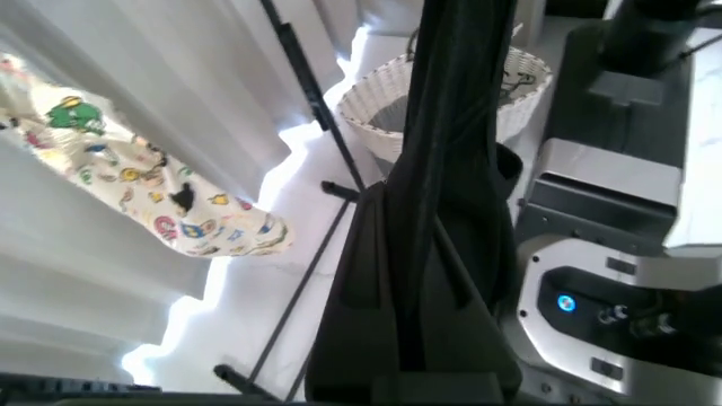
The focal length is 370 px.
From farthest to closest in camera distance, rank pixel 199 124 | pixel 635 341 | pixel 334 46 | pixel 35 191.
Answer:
pixel 334 46 > pixel 199 124 > pixel 35 191 > pixel 635 341

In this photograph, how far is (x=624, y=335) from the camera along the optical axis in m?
0.360

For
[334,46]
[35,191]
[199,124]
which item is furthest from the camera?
[334,46]

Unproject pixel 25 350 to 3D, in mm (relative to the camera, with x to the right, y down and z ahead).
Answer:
(-867, 390, 971)

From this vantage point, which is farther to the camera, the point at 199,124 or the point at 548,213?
the point at 199,124

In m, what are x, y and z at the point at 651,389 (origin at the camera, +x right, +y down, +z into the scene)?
(0.268, 0.168, 0.327)

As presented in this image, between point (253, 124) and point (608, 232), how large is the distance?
110.5 cm

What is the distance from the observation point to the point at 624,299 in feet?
1.230

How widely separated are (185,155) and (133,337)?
2.229 ft

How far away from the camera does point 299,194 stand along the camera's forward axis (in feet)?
4.663

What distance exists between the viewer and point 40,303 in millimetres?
968

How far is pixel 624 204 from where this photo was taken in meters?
0.392

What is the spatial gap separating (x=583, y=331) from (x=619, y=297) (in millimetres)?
54

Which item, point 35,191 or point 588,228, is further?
point 35,191

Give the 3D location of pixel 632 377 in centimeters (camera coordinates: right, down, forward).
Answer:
(25.8, 16.2, 33.6)

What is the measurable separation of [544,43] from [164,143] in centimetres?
148.7

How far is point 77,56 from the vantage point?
2.647 ft

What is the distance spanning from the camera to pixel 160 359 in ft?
4.038

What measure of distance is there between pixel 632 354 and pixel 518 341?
0.338ft

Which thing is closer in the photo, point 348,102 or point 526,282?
point 526,282

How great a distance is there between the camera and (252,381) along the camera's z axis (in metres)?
1.134

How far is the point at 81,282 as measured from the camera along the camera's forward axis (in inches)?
41.35

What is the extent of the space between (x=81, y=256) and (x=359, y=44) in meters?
1.393
